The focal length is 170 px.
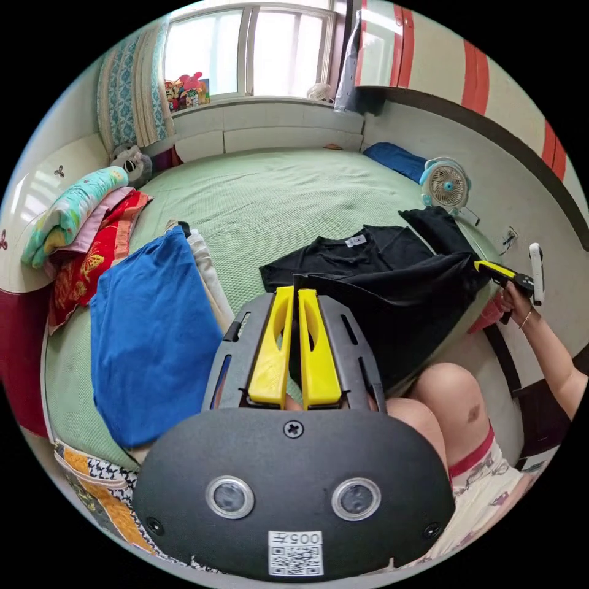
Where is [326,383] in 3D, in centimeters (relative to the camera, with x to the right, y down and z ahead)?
(1.2, 3.6, 6.7)

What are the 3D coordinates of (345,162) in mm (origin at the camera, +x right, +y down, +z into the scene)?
(315, -887, 895)

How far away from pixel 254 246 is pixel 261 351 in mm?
355

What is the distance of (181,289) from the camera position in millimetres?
226

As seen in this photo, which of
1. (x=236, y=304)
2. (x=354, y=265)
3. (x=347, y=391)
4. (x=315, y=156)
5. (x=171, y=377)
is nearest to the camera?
(x=347, y=391)

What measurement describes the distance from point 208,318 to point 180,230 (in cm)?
17.3

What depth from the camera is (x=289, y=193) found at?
555mm

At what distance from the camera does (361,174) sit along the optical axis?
77.1cm

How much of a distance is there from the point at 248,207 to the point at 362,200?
1.360 ft

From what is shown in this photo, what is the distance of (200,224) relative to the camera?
443mm

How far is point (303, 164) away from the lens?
81.5cm

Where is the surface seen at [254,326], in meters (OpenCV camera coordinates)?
(-0.023, 0.015, 0.089)

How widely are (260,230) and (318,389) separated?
0.434 m

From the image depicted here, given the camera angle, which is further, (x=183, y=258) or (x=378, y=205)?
(x=378, y=205)

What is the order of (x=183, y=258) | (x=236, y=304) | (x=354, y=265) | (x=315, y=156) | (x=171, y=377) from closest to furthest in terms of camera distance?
(x=171, y=377)
(x=183, y=258)
(x=236, y=304)
(x=354, y=265)
(x=315, y=156)

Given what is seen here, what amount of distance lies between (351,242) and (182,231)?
392mm

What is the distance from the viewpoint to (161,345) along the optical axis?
7.35 inches

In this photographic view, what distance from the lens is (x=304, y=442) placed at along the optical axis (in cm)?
4.3

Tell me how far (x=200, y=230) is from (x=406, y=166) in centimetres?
139.9

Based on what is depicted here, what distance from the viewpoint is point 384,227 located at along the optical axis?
1.555ft

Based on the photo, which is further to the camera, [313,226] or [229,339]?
[313,226]

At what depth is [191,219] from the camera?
1.525 feet

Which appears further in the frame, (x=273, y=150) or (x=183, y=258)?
(x=273, y=150)
